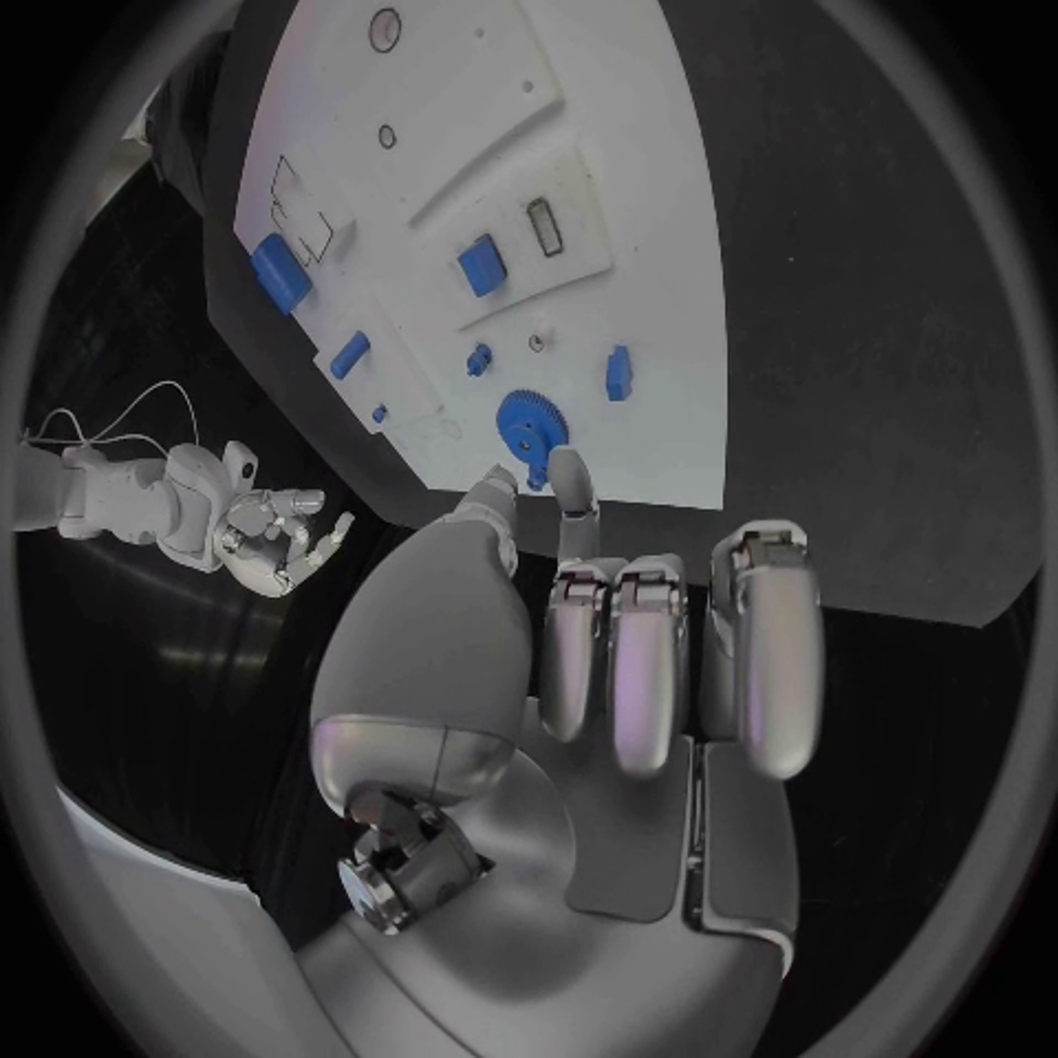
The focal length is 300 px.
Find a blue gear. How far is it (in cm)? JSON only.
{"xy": [527, 419], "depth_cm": 21.9}
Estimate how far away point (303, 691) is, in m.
1.083
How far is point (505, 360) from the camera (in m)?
0.203
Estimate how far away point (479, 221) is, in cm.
12.3
